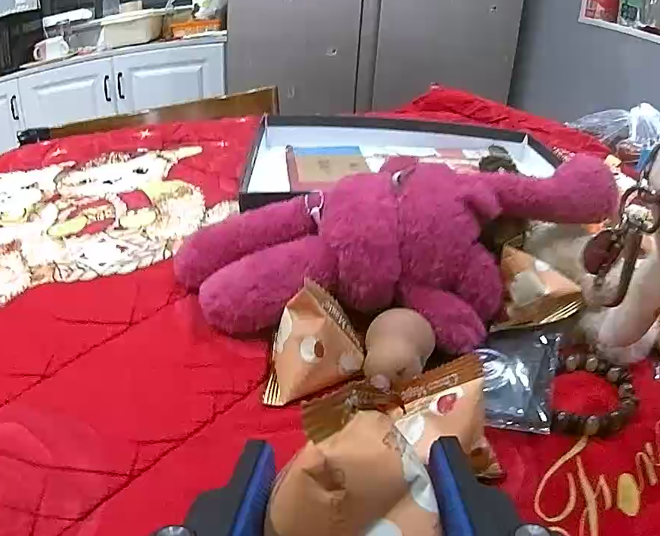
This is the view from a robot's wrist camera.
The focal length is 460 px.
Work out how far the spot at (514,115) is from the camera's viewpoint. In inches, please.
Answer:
26.3 in, roughly.
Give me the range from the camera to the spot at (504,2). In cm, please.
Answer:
121.5 cm from the camera.
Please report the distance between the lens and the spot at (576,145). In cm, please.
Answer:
61.5 cm, roughly.
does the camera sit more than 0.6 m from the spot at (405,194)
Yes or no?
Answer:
no
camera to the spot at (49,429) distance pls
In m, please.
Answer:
The camera is 0.186 m from the spot at (49,429).
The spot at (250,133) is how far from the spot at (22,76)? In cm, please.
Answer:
160.5 cm or so.
